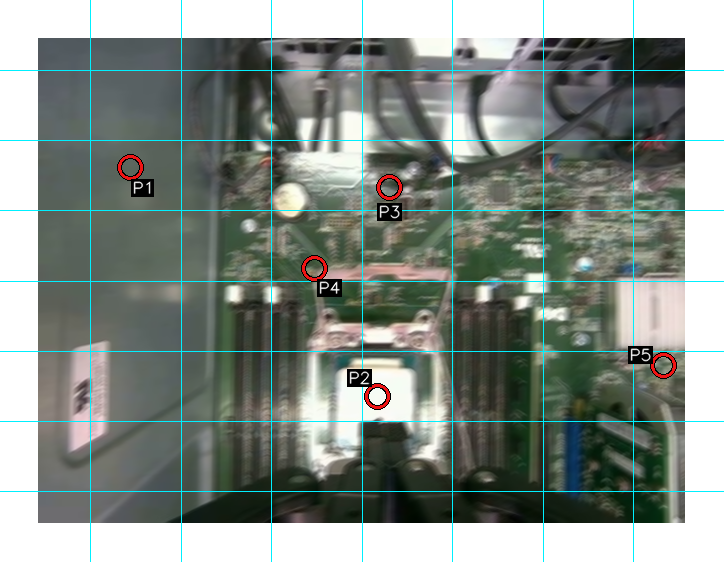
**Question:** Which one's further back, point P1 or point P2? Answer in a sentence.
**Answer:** It's point P2.

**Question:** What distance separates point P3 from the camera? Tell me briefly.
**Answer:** 9.3 inches or so.

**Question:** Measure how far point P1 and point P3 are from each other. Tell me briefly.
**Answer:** Around 5.5 inches.

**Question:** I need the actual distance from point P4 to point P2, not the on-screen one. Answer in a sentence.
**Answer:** The distance is about 3.2 inches.

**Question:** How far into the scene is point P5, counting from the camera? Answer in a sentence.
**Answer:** That's 9.3 inches.

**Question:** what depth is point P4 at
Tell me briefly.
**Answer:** Estimated at 9.2 inches.

